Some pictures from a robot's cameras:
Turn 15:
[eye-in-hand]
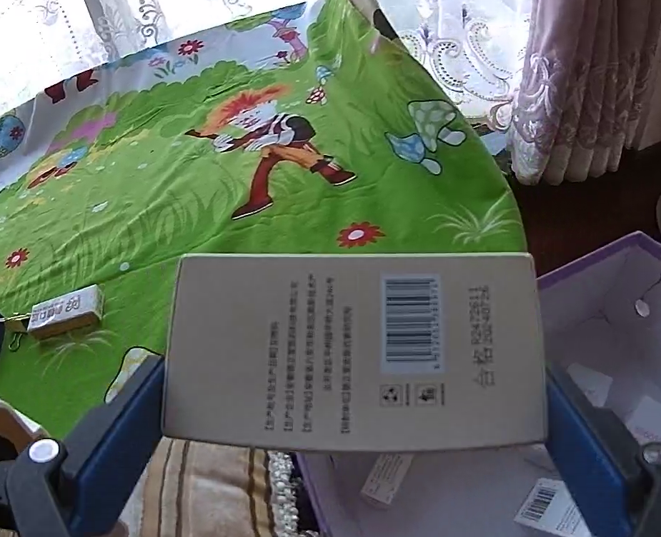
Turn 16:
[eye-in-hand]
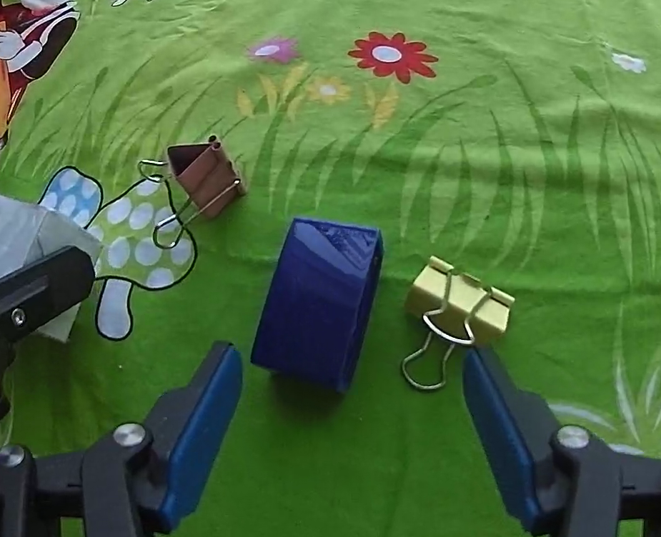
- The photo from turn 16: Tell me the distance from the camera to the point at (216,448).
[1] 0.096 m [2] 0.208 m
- 1
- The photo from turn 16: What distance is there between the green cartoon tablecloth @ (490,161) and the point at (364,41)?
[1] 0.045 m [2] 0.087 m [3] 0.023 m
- 2
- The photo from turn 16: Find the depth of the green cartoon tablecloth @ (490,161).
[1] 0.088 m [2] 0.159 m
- 2
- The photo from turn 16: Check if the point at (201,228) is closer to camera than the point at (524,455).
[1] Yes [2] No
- 2
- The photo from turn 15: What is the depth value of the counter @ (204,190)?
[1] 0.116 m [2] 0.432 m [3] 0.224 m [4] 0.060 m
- 2
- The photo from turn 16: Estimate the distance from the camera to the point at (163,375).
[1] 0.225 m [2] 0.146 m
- 2
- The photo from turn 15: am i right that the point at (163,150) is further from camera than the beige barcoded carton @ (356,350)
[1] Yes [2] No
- 1
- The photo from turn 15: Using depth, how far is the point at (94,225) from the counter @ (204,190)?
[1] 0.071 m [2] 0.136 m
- 2
